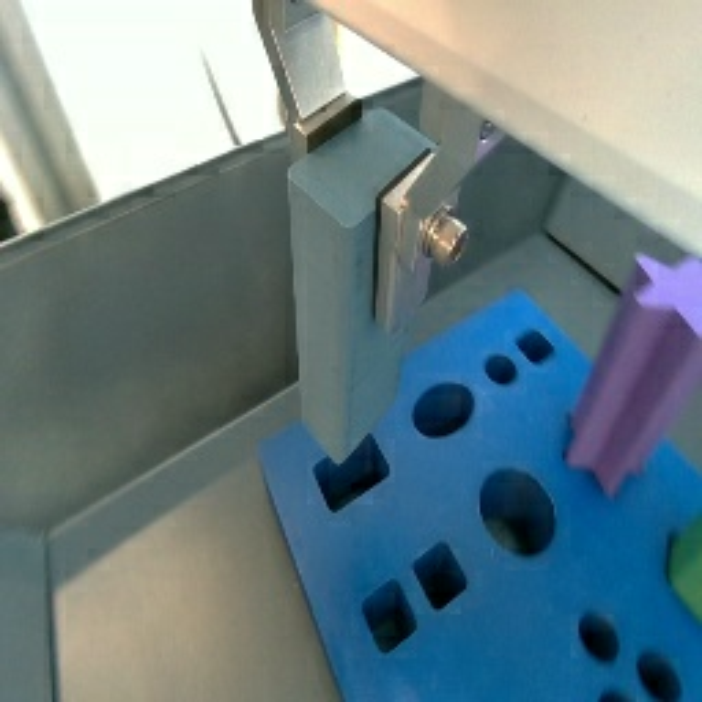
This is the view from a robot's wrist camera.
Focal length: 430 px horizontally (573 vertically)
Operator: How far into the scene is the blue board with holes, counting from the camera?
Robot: 23.8cm
